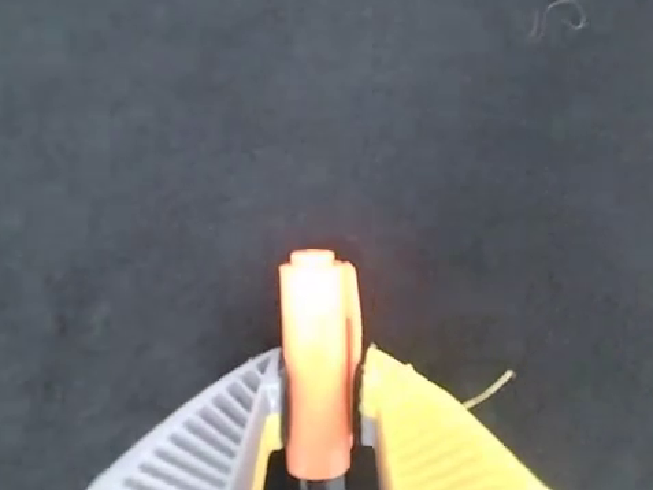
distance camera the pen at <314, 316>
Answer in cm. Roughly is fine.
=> 13 cm or so.
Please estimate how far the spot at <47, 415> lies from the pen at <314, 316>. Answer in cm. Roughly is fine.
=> My estimate is 7 cm.
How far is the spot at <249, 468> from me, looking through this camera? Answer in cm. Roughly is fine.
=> Maybe 10 cm.
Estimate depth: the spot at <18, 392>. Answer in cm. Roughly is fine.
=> I'd estimate 14 cm.
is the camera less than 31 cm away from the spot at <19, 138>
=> Yep
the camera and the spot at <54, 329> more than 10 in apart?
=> Nope
